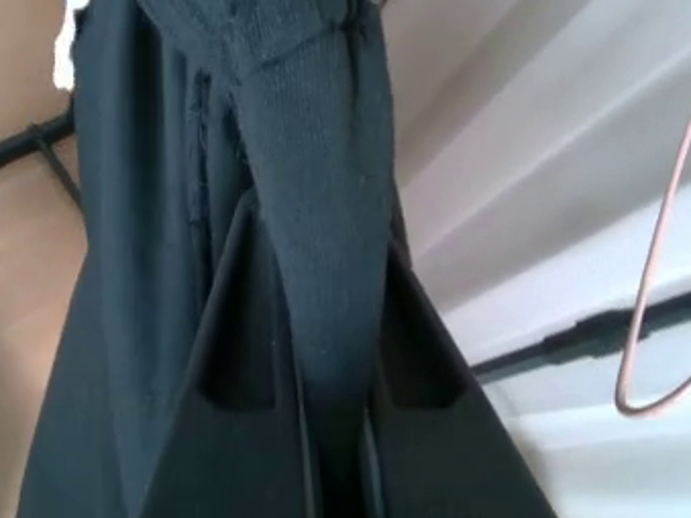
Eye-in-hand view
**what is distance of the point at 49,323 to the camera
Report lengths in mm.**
1136

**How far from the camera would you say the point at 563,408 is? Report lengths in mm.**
1115

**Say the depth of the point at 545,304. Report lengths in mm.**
1043

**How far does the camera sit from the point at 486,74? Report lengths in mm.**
892

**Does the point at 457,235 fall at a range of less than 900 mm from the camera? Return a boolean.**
false

